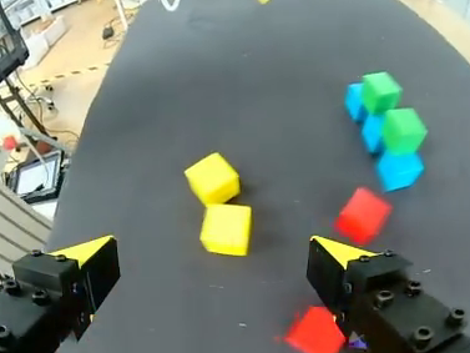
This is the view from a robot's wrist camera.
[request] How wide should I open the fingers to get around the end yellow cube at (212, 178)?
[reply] 3.6cm
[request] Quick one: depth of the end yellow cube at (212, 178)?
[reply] 20.7cm
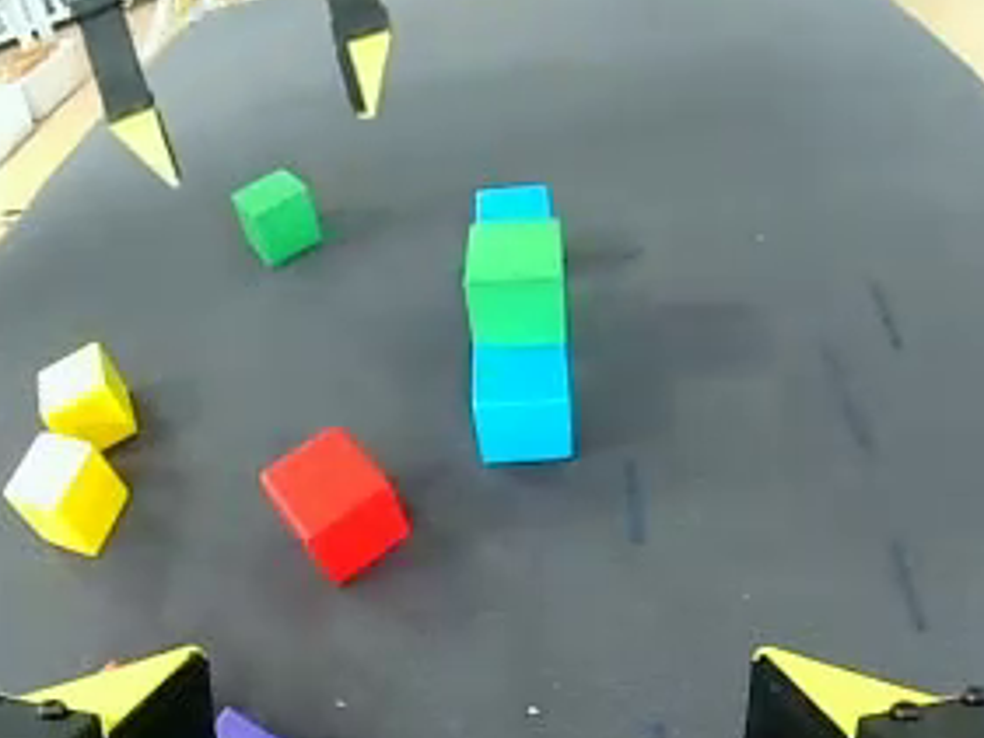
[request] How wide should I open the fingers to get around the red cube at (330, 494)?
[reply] 3.1cm
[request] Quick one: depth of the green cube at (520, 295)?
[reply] 22.2cm
